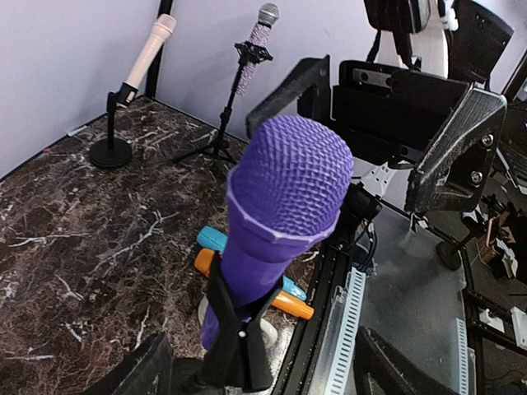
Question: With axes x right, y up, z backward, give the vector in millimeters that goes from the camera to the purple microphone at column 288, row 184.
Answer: [11, 5, -96]

